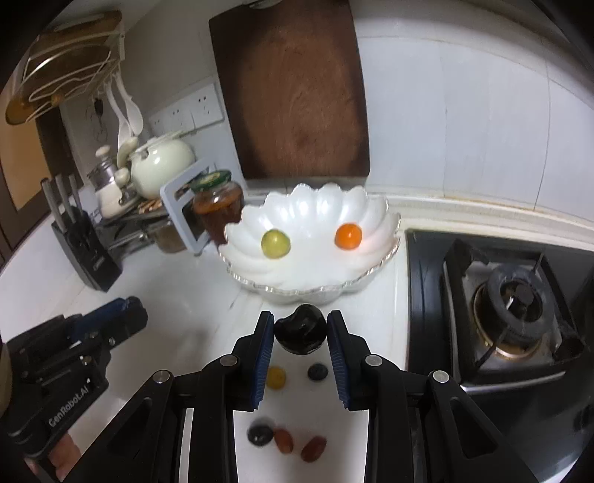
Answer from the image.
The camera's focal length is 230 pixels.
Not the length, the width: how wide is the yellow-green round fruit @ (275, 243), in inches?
The yellow-green round fruit @ (275, 243): about 1.9 inches.
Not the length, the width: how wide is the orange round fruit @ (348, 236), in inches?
The orange round fruit @ (348, 236): about 1.8 inches.
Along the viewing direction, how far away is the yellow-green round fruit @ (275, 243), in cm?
Estimated at 36.1 centimeters.
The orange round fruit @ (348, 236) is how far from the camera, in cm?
Close to 35.5 centimeters.
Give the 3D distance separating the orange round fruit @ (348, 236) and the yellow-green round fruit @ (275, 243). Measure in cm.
It comes to 11.7 centimeters.
